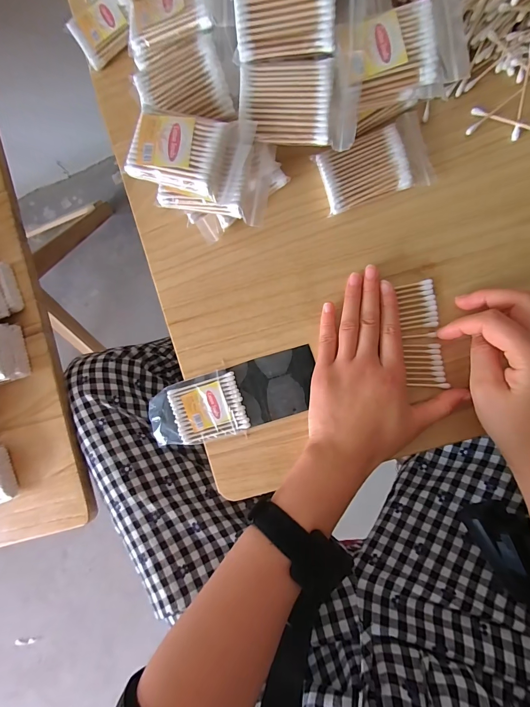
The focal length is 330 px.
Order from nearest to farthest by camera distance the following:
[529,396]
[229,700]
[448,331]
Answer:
[229,700] < [529,396] < [448,331]

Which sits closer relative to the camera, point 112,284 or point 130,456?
point 130,456

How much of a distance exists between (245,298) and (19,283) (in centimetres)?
25.6

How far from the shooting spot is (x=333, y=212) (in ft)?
0.97

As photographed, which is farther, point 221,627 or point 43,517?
point 43,517

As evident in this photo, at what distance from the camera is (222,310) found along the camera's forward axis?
322 millimetres

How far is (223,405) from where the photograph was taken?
0.32 metres

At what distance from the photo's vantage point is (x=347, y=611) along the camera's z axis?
0.29 meters

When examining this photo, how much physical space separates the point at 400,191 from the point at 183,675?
0.38 metres

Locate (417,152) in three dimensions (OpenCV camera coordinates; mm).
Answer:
(135, -177, 287)

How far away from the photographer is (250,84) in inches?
9.75

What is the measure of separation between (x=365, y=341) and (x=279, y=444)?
127mm

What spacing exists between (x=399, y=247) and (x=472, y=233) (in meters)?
0.06

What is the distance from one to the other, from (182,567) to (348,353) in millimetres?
257

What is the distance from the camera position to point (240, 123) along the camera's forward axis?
254 millimetres

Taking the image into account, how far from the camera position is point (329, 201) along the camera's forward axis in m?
0.30

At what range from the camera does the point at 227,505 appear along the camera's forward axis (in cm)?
34.7

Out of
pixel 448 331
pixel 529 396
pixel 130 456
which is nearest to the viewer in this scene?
pixel 529 396

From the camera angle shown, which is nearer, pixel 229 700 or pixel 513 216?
pixel 229 700

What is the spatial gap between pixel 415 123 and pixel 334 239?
0.12 m

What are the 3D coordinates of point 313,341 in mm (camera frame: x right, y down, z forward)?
(46, -12, 308)

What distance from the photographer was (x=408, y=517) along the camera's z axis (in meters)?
0.33

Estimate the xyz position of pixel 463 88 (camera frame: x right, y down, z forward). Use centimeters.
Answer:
(17.4, -23.3, 28.6)
